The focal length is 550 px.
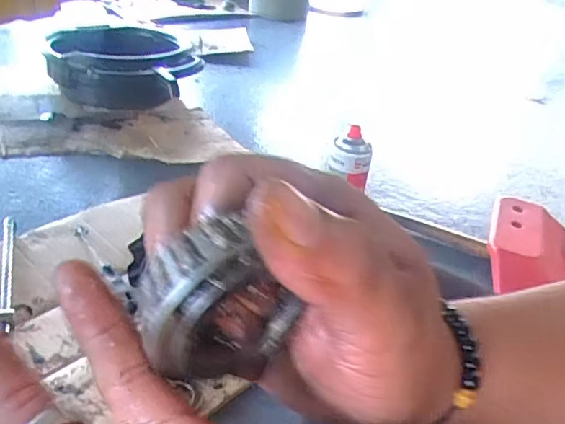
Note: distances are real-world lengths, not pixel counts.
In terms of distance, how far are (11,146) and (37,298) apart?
549mm

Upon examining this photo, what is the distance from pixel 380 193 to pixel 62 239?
625mm

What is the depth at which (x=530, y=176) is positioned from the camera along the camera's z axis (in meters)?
1.283

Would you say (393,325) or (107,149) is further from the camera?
(107,149)

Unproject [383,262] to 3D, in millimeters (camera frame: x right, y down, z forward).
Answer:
(27, 14, 149)

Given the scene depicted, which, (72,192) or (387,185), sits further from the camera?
(387,185)

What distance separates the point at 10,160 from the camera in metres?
1.109

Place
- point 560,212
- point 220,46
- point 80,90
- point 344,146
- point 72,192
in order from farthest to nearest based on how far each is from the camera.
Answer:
point 220,46
point 80,90
point 560,212
point 72,192
point 344,146

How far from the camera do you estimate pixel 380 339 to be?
0.150 m

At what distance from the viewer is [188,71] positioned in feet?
4.401

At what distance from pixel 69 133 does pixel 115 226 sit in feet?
1.415

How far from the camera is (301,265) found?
0.135m

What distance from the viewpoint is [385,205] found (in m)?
1.121

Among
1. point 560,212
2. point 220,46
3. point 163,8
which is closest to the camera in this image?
point 560,212

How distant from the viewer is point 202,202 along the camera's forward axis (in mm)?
158

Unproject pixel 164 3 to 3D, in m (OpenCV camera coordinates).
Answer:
(-0.566, -1.002, 2.651)

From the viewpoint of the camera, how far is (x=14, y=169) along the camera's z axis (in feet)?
3.562

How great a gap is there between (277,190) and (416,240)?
36.49 inches

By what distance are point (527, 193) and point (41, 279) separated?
3.290 ft

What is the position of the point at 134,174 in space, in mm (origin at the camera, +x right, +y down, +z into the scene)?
(-291, -74, 1082)

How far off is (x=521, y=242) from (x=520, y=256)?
32 mm

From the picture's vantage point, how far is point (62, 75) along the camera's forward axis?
52.29 inches

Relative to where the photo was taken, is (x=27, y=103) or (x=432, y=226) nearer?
(x=432, y=226)
